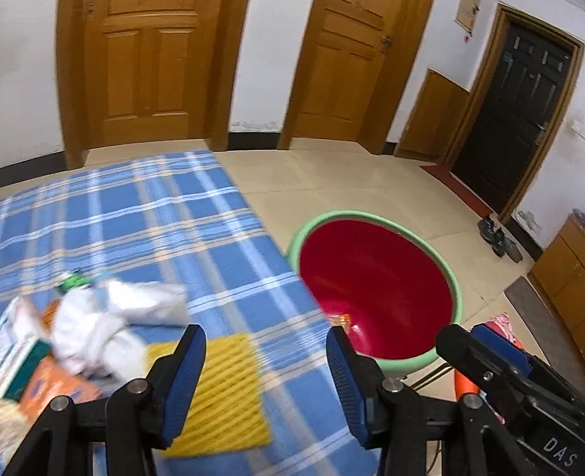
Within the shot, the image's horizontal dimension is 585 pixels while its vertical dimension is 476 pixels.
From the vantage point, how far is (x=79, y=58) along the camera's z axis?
3.168 feet

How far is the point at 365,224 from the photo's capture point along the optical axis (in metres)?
0.430

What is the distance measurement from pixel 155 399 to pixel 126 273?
20.3 centimetres

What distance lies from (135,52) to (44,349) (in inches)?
66.92

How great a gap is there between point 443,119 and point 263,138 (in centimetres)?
182.1

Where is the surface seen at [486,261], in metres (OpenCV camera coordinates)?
(1.265, 0.123, 1.518)

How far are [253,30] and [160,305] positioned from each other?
5.092 ft

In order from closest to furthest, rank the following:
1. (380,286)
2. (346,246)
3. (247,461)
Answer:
(247,461) < (346,246) < (380,286)

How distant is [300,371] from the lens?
0.205 meters

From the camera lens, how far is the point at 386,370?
260 millimetres

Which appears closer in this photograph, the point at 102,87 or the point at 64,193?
the point at 64,193

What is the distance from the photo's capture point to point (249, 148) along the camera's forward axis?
1.735 meters

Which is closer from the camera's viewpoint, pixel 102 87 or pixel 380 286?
pixel 380 286

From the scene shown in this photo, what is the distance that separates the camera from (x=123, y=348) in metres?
0.152

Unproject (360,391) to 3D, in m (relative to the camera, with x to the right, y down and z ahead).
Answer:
(0.022, 0.046, 0.075)

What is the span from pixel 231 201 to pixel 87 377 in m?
0.254

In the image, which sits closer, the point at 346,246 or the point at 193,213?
the point at 193,213

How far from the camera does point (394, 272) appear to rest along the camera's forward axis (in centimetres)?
46.3

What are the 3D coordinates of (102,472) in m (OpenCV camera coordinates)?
(-0.123, 0.154, 0.105)

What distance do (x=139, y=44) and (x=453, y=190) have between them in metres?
2.630

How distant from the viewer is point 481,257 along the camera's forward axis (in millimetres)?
1539

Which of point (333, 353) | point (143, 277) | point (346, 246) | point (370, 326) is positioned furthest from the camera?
point (370, 326)

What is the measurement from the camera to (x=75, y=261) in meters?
0.222
